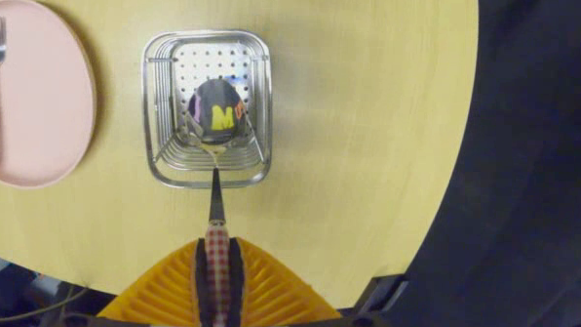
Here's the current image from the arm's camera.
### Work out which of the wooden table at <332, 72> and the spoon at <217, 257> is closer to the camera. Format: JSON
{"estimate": "spoon"}

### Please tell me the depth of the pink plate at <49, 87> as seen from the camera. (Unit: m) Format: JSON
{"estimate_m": 0.219}

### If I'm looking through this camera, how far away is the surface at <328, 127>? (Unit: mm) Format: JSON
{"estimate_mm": 291}

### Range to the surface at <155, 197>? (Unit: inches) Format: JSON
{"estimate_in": 11.3}

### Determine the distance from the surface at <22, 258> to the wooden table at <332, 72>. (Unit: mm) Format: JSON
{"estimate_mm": 471}

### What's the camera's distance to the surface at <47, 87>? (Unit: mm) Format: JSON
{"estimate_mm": 219}

